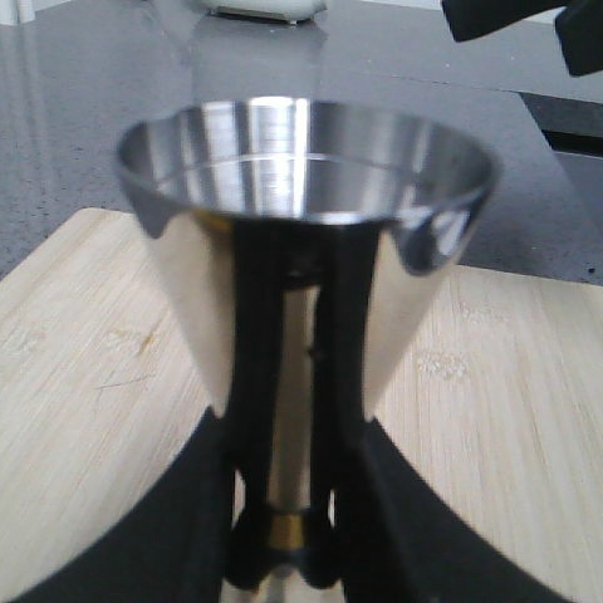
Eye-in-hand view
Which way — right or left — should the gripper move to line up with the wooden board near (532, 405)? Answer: right
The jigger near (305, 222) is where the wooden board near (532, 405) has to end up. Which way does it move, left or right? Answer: left
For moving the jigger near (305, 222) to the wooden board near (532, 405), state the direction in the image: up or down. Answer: down
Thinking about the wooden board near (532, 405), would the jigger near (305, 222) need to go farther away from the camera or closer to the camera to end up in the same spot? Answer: farther
